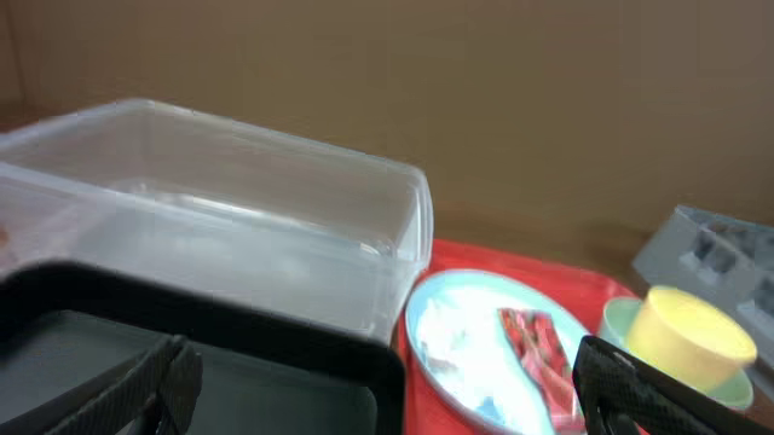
[request] To bring the pale blue plate at (485, 386) into line with the stationary gripper, toward which side of the picture should it be moved?
[reply] left
[request] To reach the light green bowl at (732, 394), does the pale blue plate at (485, 386) need to go left or right, judging by the image?
[reply] right
[request] Is a 9 cm forward movement of the gripper going to overshoot the pale blue plate at (485, 386) with the fingertips?
[reply] no
